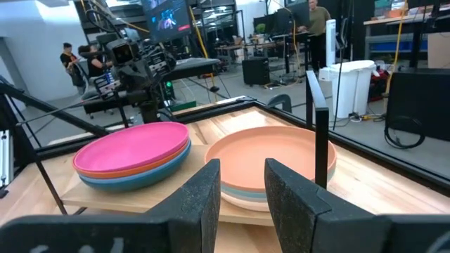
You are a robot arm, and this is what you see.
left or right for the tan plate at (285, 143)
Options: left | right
right
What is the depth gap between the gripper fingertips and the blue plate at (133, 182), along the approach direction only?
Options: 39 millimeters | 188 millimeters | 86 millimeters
188 millimeters
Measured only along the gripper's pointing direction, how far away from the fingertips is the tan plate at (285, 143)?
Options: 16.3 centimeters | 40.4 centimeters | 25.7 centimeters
25.7 centimeters
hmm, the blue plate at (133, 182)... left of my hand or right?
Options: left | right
left
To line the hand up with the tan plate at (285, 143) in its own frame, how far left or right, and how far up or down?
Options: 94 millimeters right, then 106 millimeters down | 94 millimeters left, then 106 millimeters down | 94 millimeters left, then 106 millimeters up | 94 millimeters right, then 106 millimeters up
94 millimeters right, then 106 millimeters down
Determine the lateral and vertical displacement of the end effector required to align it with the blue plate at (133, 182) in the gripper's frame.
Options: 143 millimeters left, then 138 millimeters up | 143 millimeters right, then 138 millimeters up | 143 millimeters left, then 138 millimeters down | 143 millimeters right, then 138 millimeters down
143 millimeters left, then 138 millimeters down
